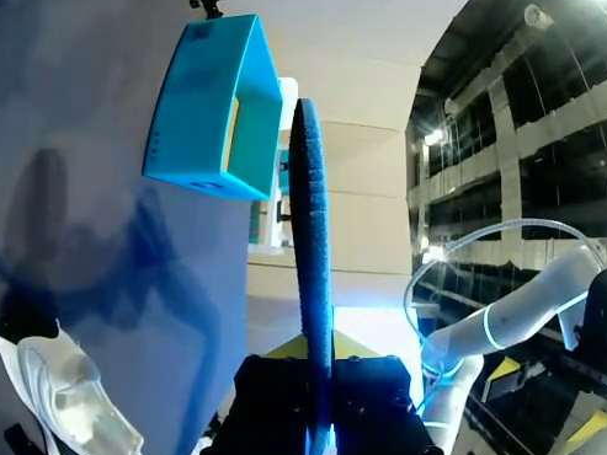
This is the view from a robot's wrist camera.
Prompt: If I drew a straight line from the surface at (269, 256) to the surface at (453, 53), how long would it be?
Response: Approximately 17.1 ft.

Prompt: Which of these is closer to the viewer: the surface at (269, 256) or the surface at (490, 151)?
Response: The surface at (269, 256).

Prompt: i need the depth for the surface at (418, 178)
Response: Approximately 19.2 ft.

